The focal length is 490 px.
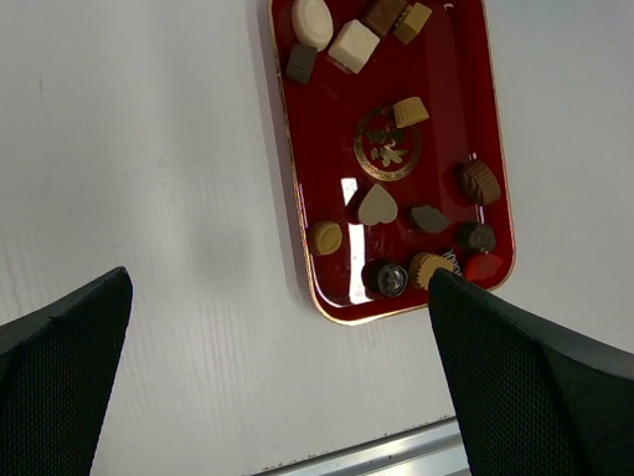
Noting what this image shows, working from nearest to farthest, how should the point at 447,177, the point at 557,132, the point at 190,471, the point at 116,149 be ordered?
the point at 116,149 → the point at 190,471 → the point at 447,177 → the point at 557,132

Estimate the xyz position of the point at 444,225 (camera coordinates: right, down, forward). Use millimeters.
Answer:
(92, -9, 359)

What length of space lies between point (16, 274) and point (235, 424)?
168mm

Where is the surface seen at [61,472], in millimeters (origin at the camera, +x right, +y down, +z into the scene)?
(-54, 50, 101)

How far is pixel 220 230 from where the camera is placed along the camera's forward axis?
0.319m

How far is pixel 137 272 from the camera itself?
302mm

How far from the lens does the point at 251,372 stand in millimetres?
330

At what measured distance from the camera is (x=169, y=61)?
30.3 cm

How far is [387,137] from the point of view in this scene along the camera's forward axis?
35.5 cm

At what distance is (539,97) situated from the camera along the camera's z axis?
40.2 centimetres

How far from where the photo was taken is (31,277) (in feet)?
0.922

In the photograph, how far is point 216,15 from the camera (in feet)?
1.025

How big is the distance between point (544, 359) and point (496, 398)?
0.024 m

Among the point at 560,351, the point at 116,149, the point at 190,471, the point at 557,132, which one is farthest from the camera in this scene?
the point at 557,132

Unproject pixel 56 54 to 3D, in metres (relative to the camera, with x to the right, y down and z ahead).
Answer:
(-0.157, -0.111, 0.281)

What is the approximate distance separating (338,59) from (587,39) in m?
0.233

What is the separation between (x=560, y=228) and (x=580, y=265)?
0.038 metres

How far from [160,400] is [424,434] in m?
0.199

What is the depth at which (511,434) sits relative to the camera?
0.331 ft

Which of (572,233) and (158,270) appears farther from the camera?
(572,233)

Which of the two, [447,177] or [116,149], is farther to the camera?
[447,177]

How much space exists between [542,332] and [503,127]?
1.076ft

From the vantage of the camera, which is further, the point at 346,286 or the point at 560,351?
the point at 346,286
